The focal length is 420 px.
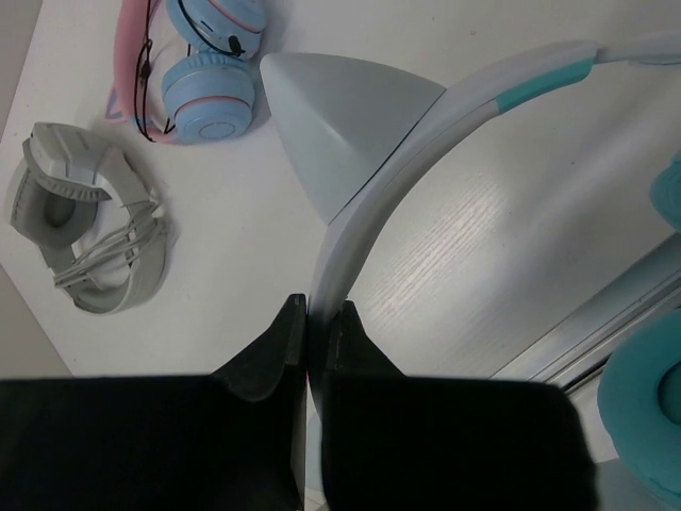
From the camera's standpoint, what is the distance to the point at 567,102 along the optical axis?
286mm

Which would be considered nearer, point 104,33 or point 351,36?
point 351,36

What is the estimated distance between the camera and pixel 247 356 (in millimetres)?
91

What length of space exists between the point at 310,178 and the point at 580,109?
250mm

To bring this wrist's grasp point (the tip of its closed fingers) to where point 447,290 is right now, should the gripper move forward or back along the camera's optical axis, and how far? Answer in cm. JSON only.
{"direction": "forward", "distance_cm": 19.5}

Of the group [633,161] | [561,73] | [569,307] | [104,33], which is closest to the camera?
[561,73]

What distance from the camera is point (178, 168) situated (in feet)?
1.532

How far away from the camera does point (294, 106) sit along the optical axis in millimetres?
114

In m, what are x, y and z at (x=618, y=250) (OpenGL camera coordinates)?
(0.191, 0.006, -0.285)

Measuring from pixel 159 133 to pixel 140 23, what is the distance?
0.422 ft

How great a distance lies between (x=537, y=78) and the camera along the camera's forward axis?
0.099 m

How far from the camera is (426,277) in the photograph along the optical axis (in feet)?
1.152

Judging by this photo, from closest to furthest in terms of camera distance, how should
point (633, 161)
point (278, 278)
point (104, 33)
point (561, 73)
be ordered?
1. point (561, 73)
2. point (633, 161)
3. point (278, 278)
4. point (104, 33)

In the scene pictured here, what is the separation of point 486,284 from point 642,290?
0.334 ft

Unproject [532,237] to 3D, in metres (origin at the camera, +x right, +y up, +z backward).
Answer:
(0.142, 0.016, -0.309)

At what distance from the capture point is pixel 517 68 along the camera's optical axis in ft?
0.329

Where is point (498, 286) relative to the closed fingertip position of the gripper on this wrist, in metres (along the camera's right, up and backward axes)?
(0.129, -0.005, -0.176)

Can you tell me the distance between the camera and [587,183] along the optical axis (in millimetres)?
287

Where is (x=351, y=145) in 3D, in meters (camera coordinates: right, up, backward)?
(0.003, 0.029, -0.107)

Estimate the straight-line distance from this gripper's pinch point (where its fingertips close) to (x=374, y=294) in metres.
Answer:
0.230

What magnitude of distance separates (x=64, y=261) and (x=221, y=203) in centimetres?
26.5

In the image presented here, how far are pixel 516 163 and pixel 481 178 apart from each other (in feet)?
0.088

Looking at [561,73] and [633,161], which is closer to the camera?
[561,73]

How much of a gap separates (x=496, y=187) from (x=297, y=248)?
18.9cm

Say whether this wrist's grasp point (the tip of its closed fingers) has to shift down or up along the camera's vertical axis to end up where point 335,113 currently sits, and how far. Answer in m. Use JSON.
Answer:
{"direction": "up", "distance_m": 0.055}

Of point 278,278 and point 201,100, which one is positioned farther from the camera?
point 278,278

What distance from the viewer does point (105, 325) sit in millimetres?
572
